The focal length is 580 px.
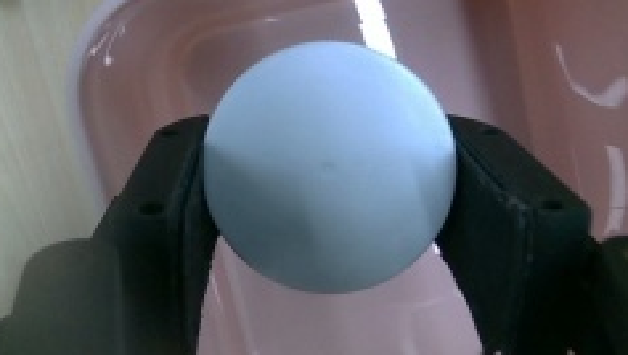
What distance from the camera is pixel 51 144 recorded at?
9.42 inches

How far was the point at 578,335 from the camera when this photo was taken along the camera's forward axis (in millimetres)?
77

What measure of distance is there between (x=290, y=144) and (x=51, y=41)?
18.4 centimetres

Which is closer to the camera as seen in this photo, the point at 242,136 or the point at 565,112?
the point at 242,136

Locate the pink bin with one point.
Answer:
(112,62)

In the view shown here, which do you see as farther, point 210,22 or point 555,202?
point 210,22

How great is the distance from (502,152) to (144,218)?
0.054 meters

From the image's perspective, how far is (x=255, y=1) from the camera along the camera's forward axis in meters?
0.204

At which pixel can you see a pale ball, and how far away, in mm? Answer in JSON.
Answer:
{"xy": [327, 181], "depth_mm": 89}

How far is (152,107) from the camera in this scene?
234mm

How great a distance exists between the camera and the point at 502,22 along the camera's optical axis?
24.6cm

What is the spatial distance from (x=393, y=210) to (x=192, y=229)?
0.100 feet

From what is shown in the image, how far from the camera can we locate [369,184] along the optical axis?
0.089 meters

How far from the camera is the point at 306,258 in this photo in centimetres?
9.0

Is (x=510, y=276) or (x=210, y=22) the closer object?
(x=510, y=276)

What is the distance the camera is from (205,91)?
0.239 m

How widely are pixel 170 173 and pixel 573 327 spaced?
58 mm

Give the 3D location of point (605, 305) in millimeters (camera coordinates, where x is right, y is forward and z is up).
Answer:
(33, 69, -14)

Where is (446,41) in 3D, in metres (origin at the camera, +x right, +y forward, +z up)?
(0.056, 0.246, 0.058)
